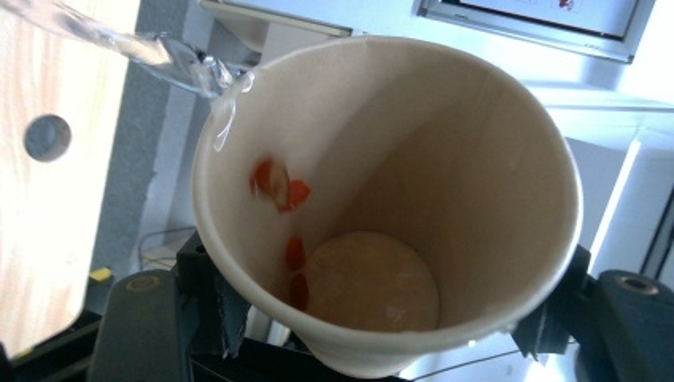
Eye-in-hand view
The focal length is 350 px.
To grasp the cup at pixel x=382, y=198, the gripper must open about 7.4 centimetres.
